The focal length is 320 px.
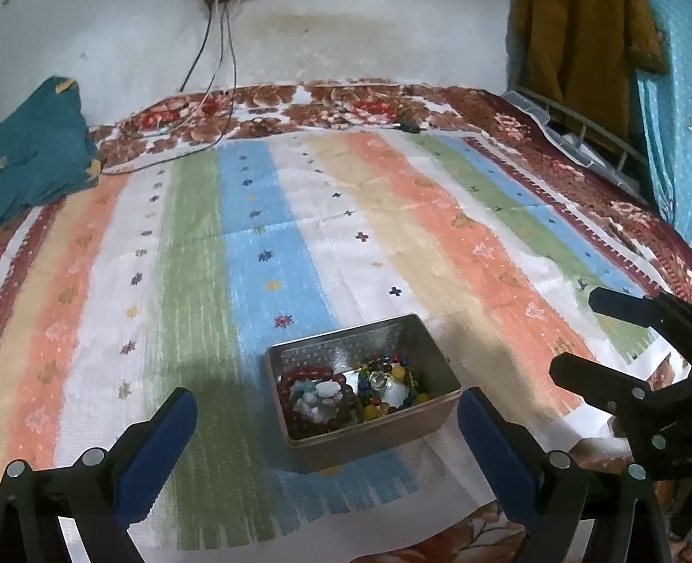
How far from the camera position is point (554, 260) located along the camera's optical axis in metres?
0.492

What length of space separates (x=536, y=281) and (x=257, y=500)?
474 mm

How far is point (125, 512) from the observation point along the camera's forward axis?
4.9cm

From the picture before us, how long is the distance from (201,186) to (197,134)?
0.318 metres

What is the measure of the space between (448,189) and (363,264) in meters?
0.319

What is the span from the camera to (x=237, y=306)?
36.4 cm

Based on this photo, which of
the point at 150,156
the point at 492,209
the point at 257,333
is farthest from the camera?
the point at 150,156

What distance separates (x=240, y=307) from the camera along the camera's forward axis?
36.4 cm

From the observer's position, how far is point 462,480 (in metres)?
0.220

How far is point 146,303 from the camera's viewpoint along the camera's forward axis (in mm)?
350

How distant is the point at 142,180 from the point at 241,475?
2.113ft

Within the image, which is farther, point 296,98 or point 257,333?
point 296,98

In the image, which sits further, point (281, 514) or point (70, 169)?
point (70, 169)

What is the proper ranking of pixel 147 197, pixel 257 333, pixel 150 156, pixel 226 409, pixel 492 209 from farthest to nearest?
pixel 150 156
pixel 492 209
pixel 147 197
pixel 257 333
pixel 226 409

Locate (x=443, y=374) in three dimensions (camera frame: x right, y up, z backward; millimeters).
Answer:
(84, -78, -261)

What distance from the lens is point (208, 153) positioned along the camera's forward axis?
0.685 meters

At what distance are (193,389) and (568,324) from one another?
0.482 m

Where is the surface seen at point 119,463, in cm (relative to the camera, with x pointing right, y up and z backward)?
(-5.8, -4.6, -5.7)

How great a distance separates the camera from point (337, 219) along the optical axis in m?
0.502

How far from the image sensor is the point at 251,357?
1.035ft

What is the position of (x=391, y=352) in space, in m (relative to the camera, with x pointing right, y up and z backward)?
(0.046, -0.071, -0.318)

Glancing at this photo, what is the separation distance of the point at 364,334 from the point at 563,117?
1.315m

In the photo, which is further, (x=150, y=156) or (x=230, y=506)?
(x=150, y=156)
